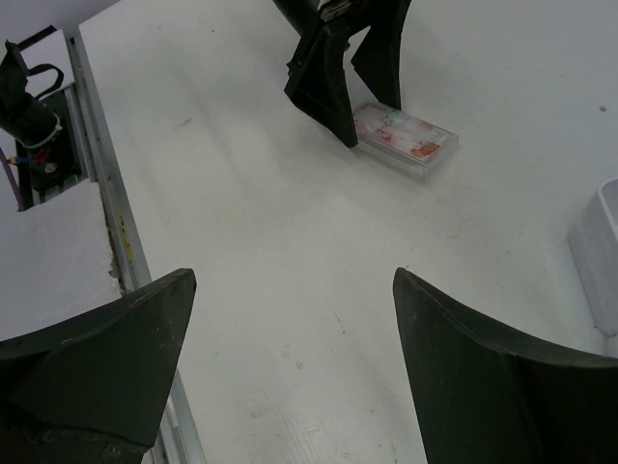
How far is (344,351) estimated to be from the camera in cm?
32.6

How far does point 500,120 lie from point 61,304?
52.1 cm

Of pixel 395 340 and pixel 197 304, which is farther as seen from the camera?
pixel 197 304

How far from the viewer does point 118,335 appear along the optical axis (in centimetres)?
9.2

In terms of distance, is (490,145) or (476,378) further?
(490,145)

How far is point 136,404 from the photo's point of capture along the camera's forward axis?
10.2 centimetres

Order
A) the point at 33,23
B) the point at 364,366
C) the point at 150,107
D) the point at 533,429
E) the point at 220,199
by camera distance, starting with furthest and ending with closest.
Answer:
the point at 33,23 → the point at 150,107 → the point at 220,199 → the point at 364,366 → the point at 533,429

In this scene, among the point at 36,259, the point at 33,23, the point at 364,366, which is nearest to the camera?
the point at 364,366

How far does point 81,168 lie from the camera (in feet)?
1.73

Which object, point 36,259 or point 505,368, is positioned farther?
point 36,259

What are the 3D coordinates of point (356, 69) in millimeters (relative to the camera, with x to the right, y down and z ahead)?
(51, -183, 409)

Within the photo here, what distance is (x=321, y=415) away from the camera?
1.012 feet

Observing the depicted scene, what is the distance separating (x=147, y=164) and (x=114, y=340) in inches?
17.83

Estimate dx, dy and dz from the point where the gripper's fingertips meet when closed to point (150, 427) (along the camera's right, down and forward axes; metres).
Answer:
(-0.041, 0.040, -0.039)

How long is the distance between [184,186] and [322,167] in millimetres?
171

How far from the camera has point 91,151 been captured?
540 mm

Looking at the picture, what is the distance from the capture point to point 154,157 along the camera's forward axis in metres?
0.50

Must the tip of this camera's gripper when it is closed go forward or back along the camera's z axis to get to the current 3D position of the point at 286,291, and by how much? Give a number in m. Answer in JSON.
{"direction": "forward", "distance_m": 0.215}

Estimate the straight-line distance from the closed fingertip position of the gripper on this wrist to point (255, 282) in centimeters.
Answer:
23.4

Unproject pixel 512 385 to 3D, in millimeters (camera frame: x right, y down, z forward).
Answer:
(34, 25, 64)

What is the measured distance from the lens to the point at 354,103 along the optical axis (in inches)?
17.59

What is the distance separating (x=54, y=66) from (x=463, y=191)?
0.72m

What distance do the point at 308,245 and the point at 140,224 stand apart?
214 millimetres

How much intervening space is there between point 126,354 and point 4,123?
1.874 ft

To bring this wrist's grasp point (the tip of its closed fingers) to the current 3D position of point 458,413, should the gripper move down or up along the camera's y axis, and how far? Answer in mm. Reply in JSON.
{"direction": "down", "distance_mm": 24}

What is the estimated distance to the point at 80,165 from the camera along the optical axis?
0.53 metres

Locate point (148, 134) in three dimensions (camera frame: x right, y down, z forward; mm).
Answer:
(-223, -142, 521)
